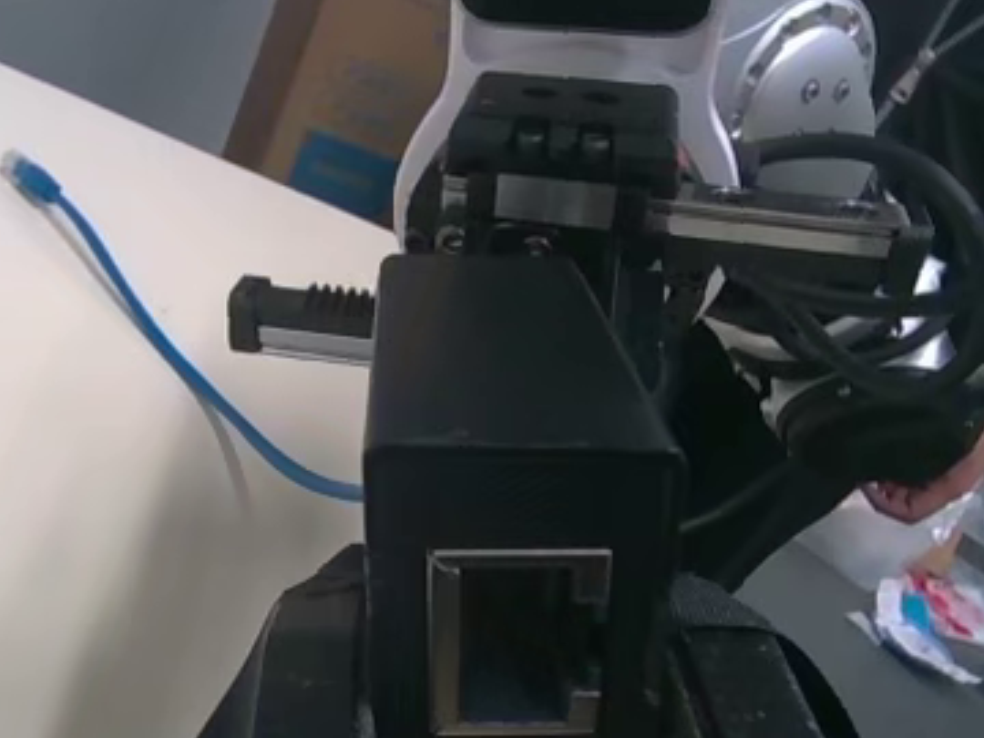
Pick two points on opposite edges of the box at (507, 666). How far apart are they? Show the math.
Actual span ≈ 1.9 cm
Edges: (367, 666), (649, 666)
Apparent span = 649 - 367 = 282 px
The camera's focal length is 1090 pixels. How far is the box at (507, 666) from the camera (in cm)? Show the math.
Depth = focal length · actual span / apparent span = 1090 · 1.9 / 282 = 7.3 cm
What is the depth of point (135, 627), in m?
0.290
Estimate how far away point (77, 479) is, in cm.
33.3
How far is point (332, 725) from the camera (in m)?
0.070
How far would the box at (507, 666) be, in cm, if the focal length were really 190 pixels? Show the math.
Depth = focal length · actual span / apparent span = 190 · 1.9 / 282 = 1.3 cm
